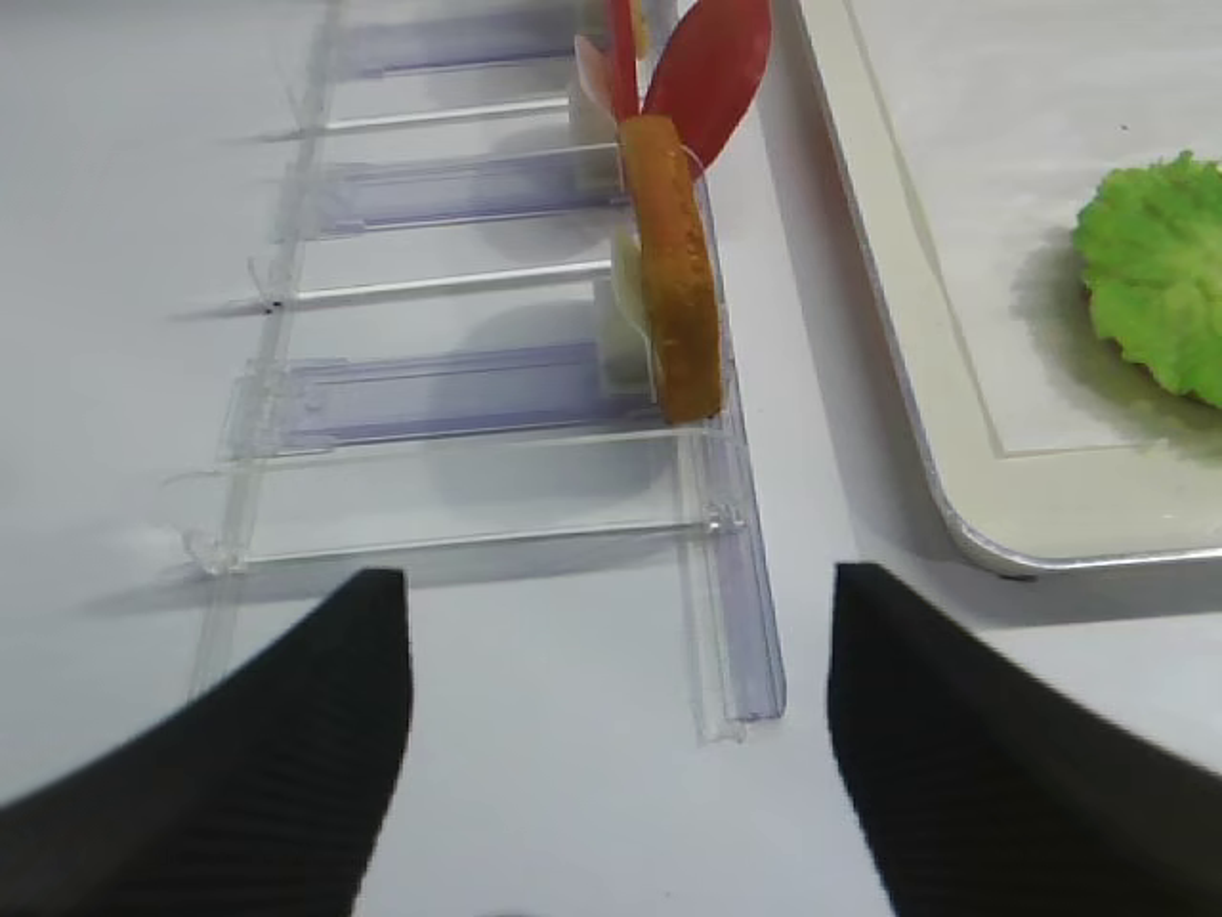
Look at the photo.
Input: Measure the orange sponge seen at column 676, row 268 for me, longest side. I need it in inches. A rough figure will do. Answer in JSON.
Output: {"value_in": 4}
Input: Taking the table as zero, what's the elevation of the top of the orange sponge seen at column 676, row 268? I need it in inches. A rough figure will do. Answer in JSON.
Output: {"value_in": 4}
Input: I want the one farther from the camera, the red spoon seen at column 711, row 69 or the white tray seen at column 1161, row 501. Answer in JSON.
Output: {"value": "red spoon"}
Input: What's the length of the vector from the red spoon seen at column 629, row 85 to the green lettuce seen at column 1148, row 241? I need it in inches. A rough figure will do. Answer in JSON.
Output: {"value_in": 8}
